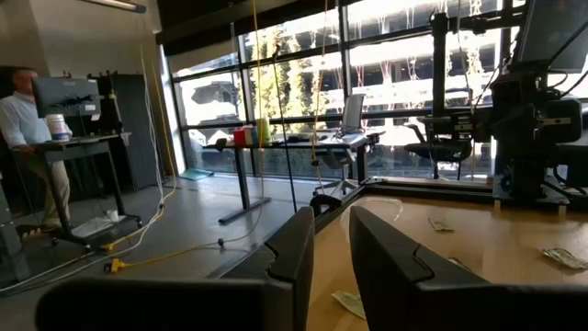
Is the monitor near column 66, row 96 more than 70 cm in width?
=> nope
Please tell me the depth of the monitor near column 66, row 96 as seen from the camera. Use centimeters. Just the number.
=> 238
